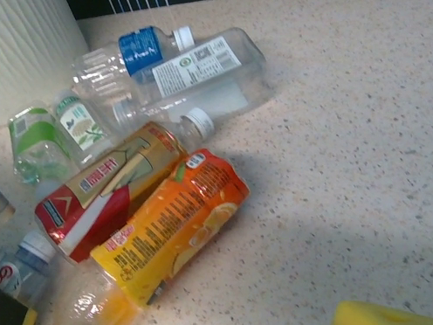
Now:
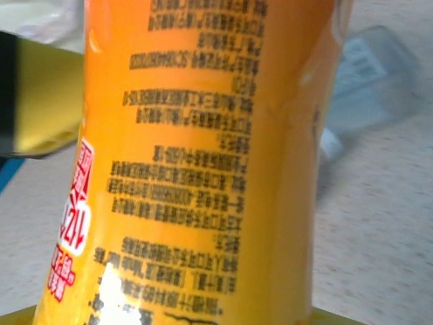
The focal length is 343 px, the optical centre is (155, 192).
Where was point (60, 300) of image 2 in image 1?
moved
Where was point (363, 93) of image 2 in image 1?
[224, 79]
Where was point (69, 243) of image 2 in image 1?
moved
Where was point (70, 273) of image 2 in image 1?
moved
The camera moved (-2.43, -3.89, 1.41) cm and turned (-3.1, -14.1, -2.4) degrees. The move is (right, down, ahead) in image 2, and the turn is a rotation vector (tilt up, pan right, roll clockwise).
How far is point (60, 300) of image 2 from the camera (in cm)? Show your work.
Match in image 1: it moved, so can't triangulate
Depth ≈ 5.5 cm
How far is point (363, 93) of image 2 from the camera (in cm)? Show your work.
Match in image 1: (224, 79)
Lens distortion: small
Without the rotation = (224, 79) rotated by (3.1, 14.1, 2.4) degrees = (327, 52)
Disparity in y = 52 − 93 = -41 px
Pixels from centre = 52 − 192 = -140 px
Depth = (focal length × move down − pixels from centre × move ahead) ÷ disparity = (343 × (-3.89) − (-140) × 1.41) ÷ (-41) = (-1334.27 − (-197.4)) ÷ (-41) = -1136.87 ÷ (-41) = 27.7 cm
